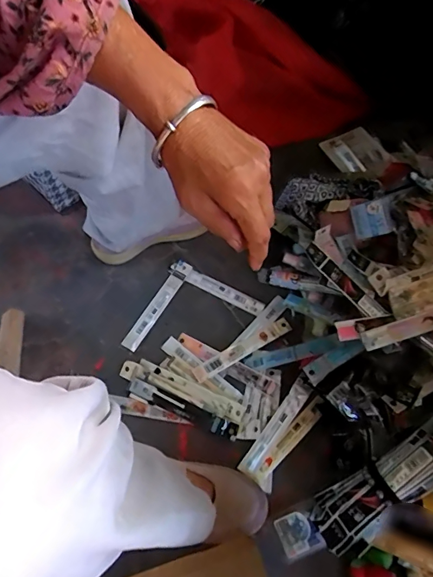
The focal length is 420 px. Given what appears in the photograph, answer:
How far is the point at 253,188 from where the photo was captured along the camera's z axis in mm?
290

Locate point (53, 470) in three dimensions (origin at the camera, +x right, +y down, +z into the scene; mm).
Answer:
(-72, 80, 185)

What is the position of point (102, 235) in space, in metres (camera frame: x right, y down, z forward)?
(-0.176, -0.083, 0.651)

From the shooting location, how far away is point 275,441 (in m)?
0.610

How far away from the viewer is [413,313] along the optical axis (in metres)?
0.576

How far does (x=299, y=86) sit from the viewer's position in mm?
896

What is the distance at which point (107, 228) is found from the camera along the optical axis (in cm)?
63.5

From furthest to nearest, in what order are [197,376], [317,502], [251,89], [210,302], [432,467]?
[251,89] > [210,302] > [197,376] > [317,502] > [432,467]

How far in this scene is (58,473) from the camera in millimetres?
187

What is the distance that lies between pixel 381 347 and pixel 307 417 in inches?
6.22

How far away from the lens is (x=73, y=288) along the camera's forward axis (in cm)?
71.1

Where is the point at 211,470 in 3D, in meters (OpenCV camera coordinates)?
(-0.007, 0.242, 0.561)

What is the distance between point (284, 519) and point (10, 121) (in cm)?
56.4

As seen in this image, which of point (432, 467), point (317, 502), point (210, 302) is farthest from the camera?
point (210, 302)

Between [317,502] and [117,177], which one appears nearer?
[117,177]

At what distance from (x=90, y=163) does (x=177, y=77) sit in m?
0.164

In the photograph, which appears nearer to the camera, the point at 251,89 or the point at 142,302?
the point at 142,302

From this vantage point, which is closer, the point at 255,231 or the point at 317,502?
the point at 255,231

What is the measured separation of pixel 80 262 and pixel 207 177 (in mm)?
506

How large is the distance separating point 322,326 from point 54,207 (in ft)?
1.707

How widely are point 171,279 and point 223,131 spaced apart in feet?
1.473

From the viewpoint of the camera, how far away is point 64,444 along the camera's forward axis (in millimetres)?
197

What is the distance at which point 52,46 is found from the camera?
10.80 inches
